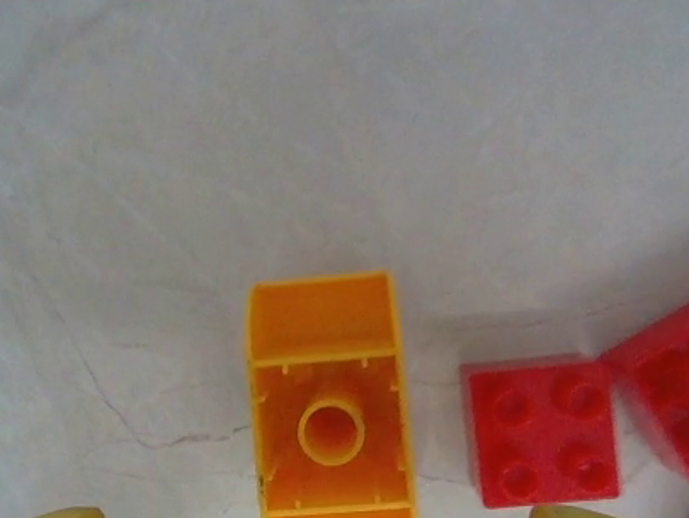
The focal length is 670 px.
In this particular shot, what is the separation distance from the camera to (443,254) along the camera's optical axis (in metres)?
0.174

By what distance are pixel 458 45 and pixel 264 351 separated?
0.310 feet

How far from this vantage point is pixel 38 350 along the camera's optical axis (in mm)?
176

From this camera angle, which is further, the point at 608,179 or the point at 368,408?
the point at 608,179

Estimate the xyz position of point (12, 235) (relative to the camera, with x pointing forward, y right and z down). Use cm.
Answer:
(17.8, -9.0, -0.6)

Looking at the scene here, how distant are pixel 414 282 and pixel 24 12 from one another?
0.128 m

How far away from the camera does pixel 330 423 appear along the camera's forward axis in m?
0.141

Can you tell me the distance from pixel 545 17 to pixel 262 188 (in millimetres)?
84

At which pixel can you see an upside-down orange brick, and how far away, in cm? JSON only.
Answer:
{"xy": [332, 416], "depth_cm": 14.2}

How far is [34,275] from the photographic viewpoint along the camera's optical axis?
0.581ft

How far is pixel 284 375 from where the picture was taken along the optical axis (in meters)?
0.141

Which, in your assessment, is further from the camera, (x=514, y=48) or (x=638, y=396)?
(x=514, y=48)

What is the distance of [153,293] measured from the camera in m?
0.176

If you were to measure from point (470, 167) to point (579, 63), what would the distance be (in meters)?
0.038

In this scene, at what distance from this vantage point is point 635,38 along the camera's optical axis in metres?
0.175

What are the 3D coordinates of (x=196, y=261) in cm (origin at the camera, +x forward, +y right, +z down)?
(17.6, -3.9, 0.1)

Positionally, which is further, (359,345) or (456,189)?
(456,189)

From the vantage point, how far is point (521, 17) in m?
0.176
